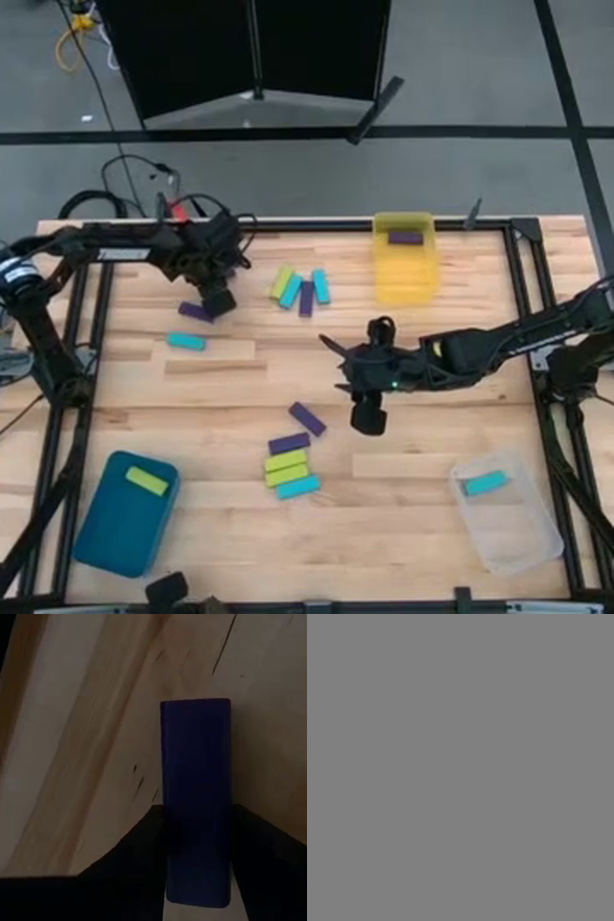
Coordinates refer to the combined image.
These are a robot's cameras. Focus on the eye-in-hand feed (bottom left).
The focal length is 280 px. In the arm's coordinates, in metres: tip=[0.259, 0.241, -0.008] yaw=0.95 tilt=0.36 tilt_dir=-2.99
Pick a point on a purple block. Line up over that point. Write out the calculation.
Purple block: at (195, 785)
Going straight down, the gripper lands at: (199, 818)
Offset right in the picture ≈ 0.002 m
Offset up in the picture ≈ 0.016 m
Picture right, in the arm's axes = (cos(yaw), sin(yaw)) = (cos(0.95), sin(0.95)) = (0.582, 0.813)
Picture up, in the arm's axes = (-sin(yaw), cos(yaw)) = (-0.813, 0.582)
Move = offset right × picture right + offset up × picture up = 0.002 × (0.582, 0.813) + 0.016 × (-0.813, 0.582) = (-0.012, 0.011) m
Goal = tip + move = (0.259, 0.241) + (-0.012, 0.011) = (0.247, 0.252) m
Length of the move = √((-0.012)² + 0.011²) = 0.016 m
Already lined up (within 0.02 m)? 0.016 < 0.02, so yes
